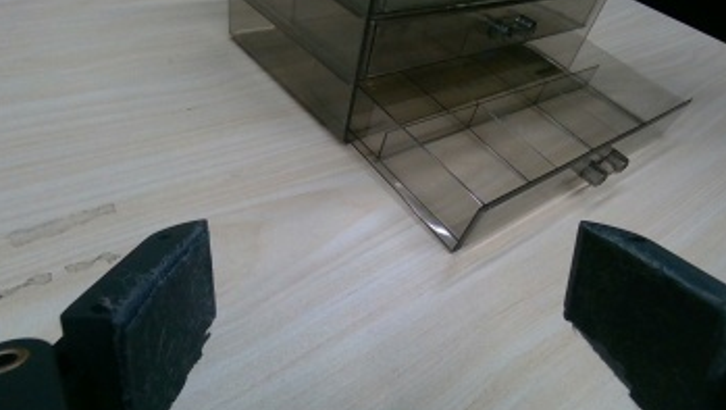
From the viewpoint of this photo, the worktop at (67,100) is 22.8 centimetres away.
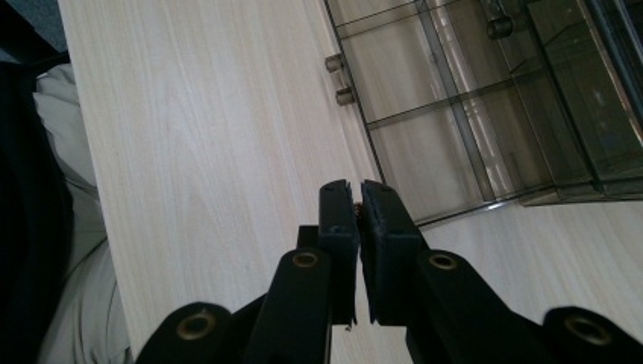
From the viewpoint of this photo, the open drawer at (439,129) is 23.4 centimetres away.
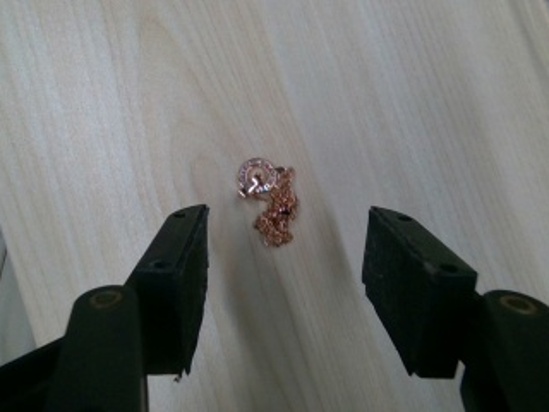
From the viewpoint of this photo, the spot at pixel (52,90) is 12.1 centimetres away.
